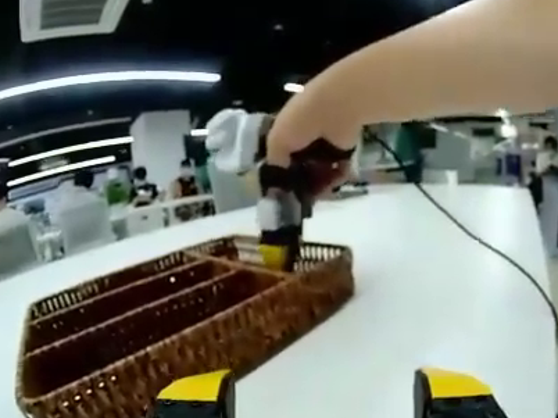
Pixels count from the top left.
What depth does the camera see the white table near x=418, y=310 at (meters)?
~0.251 m
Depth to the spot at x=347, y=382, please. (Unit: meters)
~0.171 m
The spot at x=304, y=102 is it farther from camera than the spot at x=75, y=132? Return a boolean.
False
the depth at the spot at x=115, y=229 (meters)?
~2.229 m
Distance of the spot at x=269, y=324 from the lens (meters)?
~0.223 m
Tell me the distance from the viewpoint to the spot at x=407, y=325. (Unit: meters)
~0.228 m
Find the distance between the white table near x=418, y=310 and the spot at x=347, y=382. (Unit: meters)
~0.121 m
